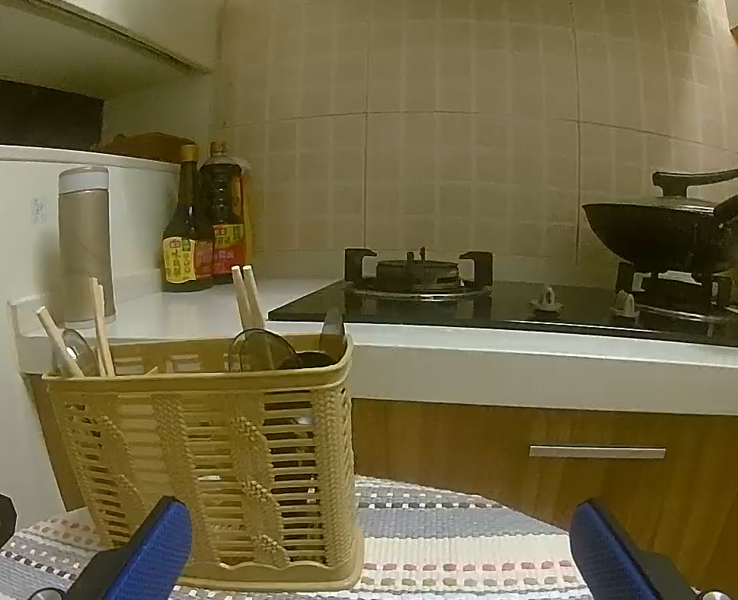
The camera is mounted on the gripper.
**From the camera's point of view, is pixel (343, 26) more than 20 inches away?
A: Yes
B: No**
A

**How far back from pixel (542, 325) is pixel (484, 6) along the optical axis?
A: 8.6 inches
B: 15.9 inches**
B

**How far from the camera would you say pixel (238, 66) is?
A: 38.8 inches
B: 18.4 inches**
A

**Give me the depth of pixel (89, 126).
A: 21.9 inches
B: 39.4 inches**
B

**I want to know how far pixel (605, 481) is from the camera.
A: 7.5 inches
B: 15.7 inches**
B

